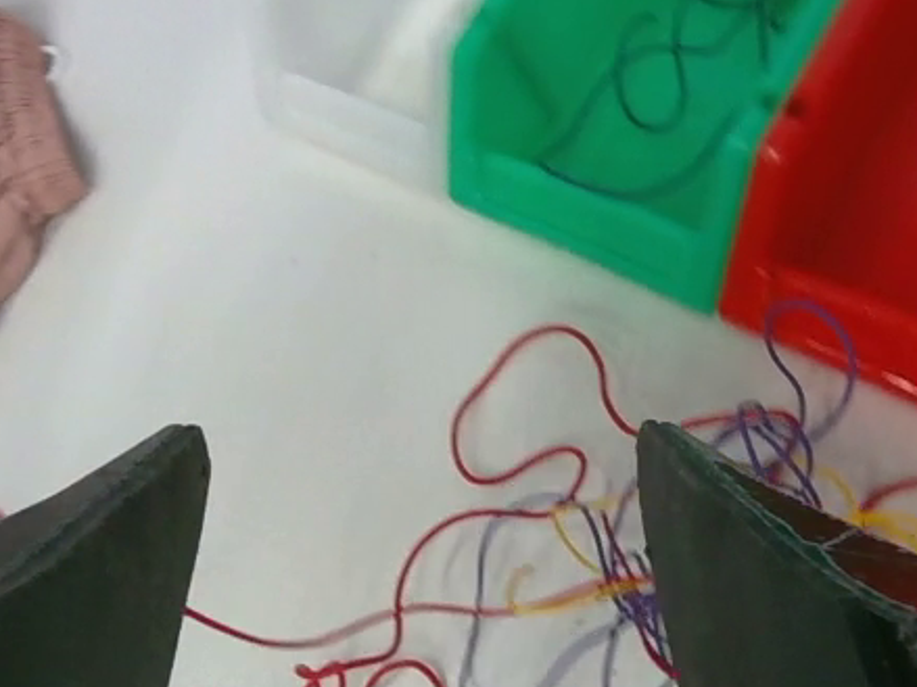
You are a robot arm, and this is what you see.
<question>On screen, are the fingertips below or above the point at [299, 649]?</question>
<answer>above</answer>
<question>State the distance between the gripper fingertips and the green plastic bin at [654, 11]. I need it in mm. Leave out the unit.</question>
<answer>301</answer>
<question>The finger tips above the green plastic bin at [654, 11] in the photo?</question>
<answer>no</answer>
